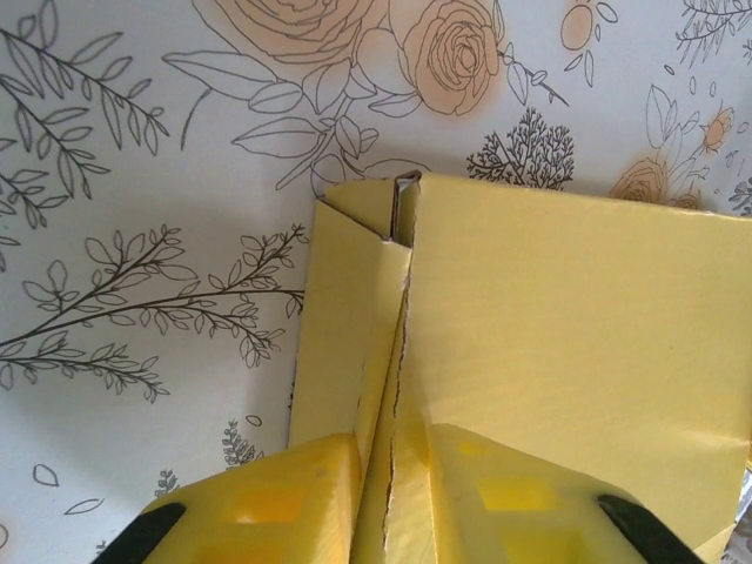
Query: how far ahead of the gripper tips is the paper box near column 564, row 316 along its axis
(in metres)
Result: approx. 0.025 metres
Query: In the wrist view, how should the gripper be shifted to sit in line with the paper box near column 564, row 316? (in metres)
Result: 0.042 metres to the right, then 0.017 metres up
